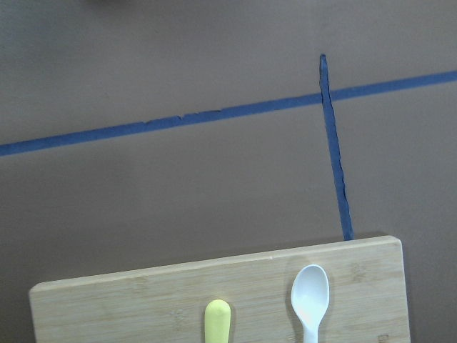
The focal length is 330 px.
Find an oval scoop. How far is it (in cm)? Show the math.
Location: (310, 296)
Edges: (301, 322), (320, 267)
Span in pixels = sqrt((320 - 301)^2 + (322 - 267)^2) = 58 px
Actual span ≈ 5.0 cm
Depth = focal length * actual span / span in pixels = 330 * 5.0 / 58 = 28.4 cm
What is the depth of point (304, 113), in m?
0.307
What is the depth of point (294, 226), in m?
0.310
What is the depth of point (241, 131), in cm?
30.4
